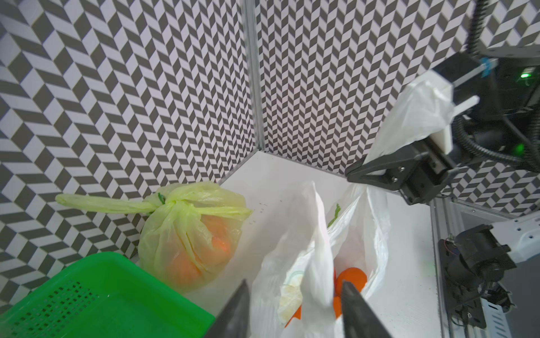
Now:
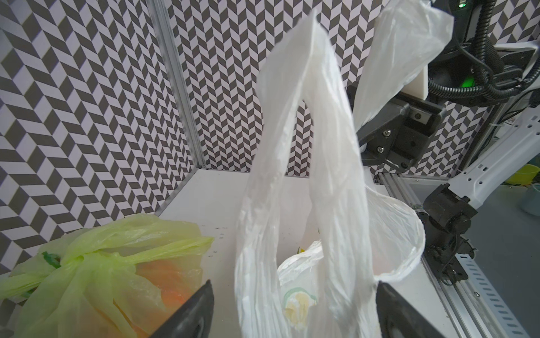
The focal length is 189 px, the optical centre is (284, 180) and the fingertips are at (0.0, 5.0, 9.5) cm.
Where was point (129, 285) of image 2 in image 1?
[195, 226]
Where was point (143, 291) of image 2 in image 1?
[202, 232]
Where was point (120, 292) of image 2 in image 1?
[190, 229]
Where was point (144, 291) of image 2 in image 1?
[202, 232]
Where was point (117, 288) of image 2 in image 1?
[189, 225]
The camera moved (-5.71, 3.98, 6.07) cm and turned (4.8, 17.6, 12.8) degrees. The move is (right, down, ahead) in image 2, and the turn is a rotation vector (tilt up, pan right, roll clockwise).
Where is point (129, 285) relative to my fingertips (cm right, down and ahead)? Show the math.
Match in image 1: (195, 226)
Lens distortion: small
Corrected for the turn = (195, 226) rotated by (-4.8, -17.6, -12.8) degrees = (124, 287)
Parallax in x = 124 - 129 = -5 px, too small to triangulate
Depth ≈ 23.8 cm
Right of the camera ≈ -19.8 cm
Down from the camera ≈ 12.4 cm
Offset = (right, down, depth) - fingertips = (-19.8, 12.4, 23.8) - (0.0, 5.0, 9.5) = (-19.8, 7.4, 14.3) cm
Between the fingers? no
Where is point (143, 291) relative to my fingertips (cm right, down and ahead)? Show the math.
Match in image 1: (202, 232)
Lens distortion: small
Corrected for the turn = (202, 232) rotated by (-4.8, -17.6, -12.8) degrees = (136, 291)
Parallax in x = 136 - 143 = -7 px, too small to triangulate
Depth ≈ 24.6 cm
Right of the camera ≈ -18.6 cm
Down from the camera ≈ 13.5 cm
Offset = (right, down, depth) - fingertips = (-18.6, 13.5, 24.6) - (0.0, 5.0, 9.5) = (-18.6, 8.5, 15.1) cm
Between the fingers? no
